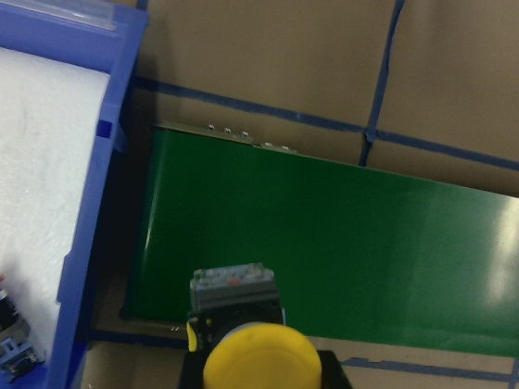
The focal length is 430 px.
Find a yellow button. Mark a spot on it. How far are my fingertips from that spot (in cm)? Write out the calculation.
Where the fingertips would meet: pixel (258, 377), depth ≈ 16.0 cm
Yellow button: pixel (262, 374), depth ≈ 13.0 cm
Ahead = object depth − fingertip depth = 13.0 − 16.0 = -3.0 cm
Right of the fingertips ≈ -0.1 cm
Down from the fingertips ≈ -1.2 cm
Straight-line distance = √(ahead² + right² + down²) = √((-3.0)² + (-0.1)² + (-1.2)²) = 3.2 cm
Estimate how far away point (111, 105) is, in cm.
23.9
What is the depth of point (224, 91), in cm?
37.4
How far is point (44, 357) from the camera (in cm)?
34.3
